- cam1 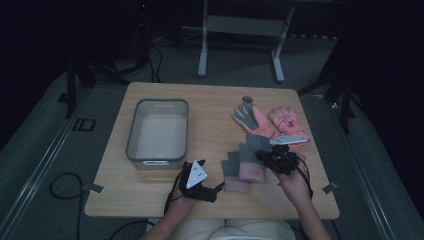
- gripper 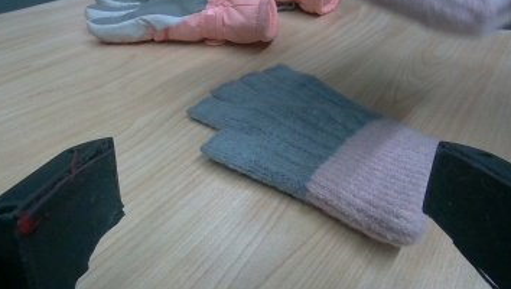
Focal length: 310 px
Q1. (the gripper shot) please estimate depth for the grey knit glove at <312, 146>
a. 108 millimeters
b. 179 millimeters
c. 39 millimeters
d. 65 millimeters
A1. b

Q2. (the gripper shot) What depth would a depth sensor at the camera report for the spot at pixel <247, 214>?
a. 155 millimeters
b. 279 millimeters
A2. a

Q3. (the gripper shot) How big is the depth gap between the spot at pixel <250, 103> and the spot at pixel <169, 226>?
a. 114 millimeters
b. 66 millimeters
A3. b

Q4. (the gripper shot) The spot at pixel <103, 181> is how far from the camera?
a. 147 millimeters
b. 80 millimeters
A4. b

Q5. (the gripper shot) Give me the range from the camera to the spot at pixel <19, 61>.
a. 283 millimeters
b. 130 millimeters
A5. a

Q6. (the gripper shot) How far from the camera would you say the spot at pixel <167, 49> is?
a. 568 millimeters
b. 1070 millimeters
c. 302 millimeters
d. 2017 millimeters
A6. c

